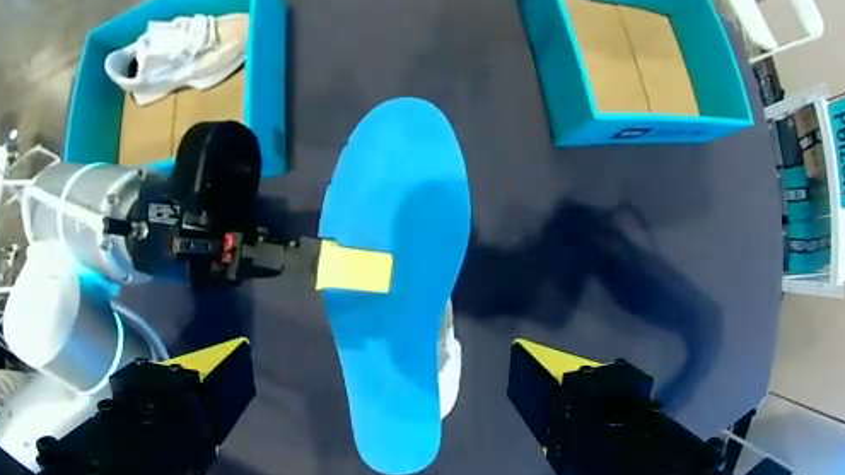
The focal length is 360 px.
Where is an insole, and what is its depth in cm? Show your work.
Location: (393, 222)
Opposite edges: (319, 274), (450, 293)
Size in pixels = sqrt((450 - 319)^2 + (293 - 274)^2) = 132 px
True size: about 7.3 cm
Depth = focal length * true size / size in pixels = 360 * 7.3 / 132 = 19.9 cm
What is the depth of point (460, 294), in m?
0.50
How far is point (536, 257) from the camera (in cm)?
49.2
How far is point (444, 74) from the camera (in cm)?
51.8
